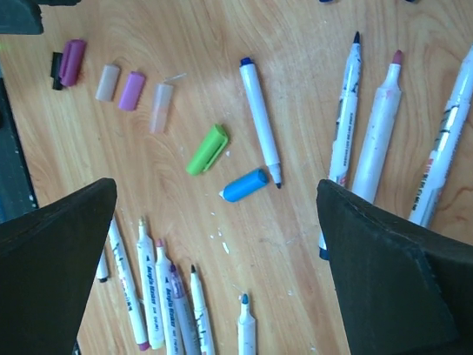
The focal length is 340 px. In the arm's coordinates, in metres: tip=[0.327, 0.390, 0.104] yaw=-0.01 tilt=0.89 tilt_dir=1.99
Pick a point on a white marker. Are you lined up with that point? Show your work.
White marker: at (260, 122)
Spot straight below the gripper: (273, 165)
Error right in the image ~ -0.009 m
Error up in the image ~ 0.028 m
Image right, in the arm's axes = (cos(yaw), sin(yaw)) = (cos(-0.01), sin(-0.01)) = (1.000, -0.010)
Image up, in the arm's axes = (-sin(yaw), cos(yaw)) = (0.010, 1.000)
Move = error right * image right + error up * image up = -0.009 * (1.000, -0.010) + 0.028 * (0.010, 1.000) = (-0.009, 0.028) m
New position = tip + move = (0.327, 0.390) + (-0.009, 0.028) = (0.318, 0.418) m
Distance to move = sqrt((-0.009)**2 + 0.028**2) = 0.029 m
Lined up (within 0.02 m)? 0.029 >= 0.02, so no
